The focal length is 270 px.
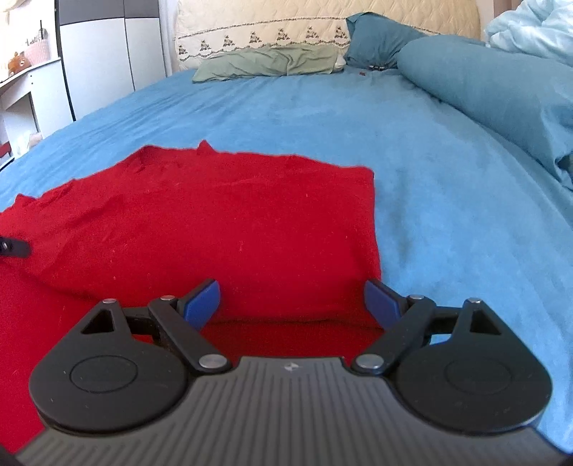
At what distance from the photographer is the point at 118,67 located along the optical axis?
3.578 ft

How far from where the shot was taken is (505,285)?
13.3cm

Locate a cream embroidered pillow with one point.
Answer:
[258, 32]

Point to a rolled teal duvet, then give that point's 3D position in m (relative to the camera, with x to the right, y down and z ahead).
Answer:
[494,89], at (0.353, -0.241, 0.316)

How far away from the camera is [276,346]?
0.434ft

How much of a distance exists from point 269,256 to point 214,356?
106mm

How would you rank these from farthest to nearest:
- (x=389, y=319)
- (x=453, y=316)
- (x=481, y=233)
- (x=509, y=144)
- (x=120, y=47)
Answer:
(x=120, y=47)
(x=509, y=144)
(x=481, y=233)
(x=389, y=319)
(x=453, y=316)

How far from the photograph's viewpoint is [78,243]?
0.175m

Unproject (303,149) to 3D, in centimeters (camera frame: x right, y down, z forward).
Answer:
(1.5, -9.6, 31.4)

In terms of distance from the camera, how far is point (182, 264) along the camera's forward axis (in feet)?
0.536

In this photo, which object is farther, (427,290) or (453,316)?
(427,290)

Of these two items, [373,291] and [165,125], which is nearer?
[373,291]

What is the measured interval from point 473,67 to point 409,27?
1.054 metres

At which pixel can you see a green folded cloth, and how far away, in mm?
[265, 62], 957 mm

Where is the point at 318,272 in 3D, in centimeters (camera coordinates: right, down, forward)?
(1.6, 2.5, 15.3)

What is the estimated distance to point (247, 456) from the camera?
0.108 feet

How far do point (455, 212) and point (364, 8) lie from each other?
1512 millimetres

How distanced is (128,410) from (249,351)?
9.8cm

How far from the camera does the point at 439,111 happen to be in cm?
46.9

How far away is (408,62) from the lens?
0.702 metres
